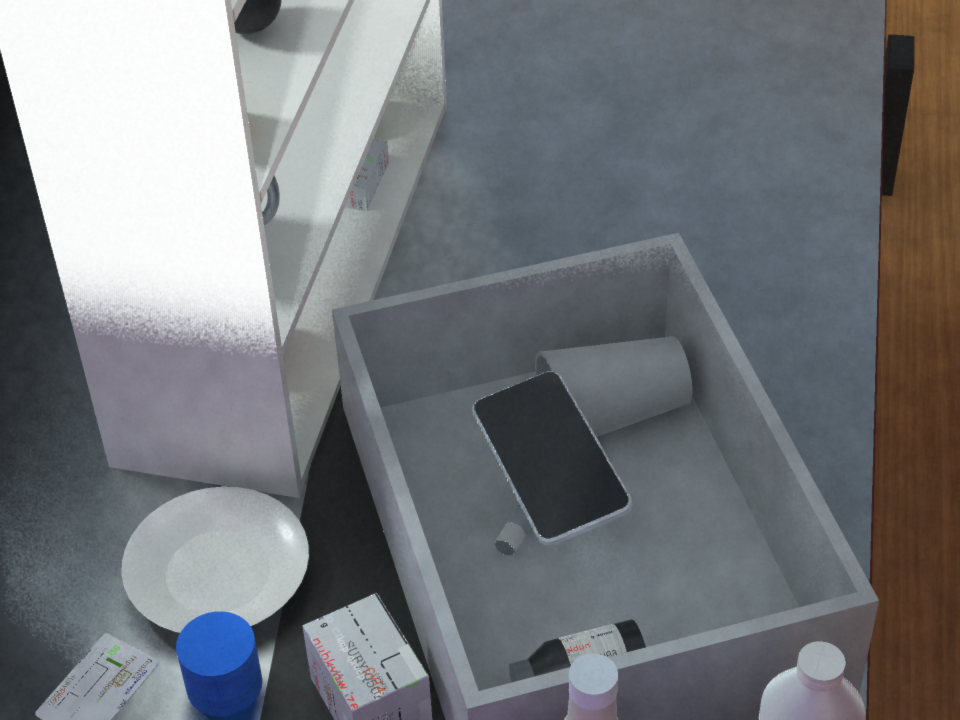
i need the depth for the plate seen at [215, 557]
Use a full sentence. Relative to the camera, the plate seen at [215, 557] sits at a depth of 1.51 meters.
Any idea how far the spot at [906, 520] is from the cup seen at [622, 380]? Use a full sentence. The spot at [906, 520] and the cup seen at [622, 380] are 1.06 meters apart.
How much more distant from the viewpoint is the spot at [927, 89] than the cup seen at [622, 380]? Use a full sentence. The spot at [927, 89] is farther from the camera than the cup seen at [622, 380] by 1.56 meters.
Checking: how far is the cylinder seen at [219, 663] from my camera right now? Use a full sentence. The distance from the camera to the cylinder seen at [219, 663] is 1.38 meters.
how far is it the plate seen at [215, 557] to the phone seen at [551, 458]
Use a full sentence. From the plate seen at [215, 557] to the phone seen at [551, 458] it is 0.28 meters.
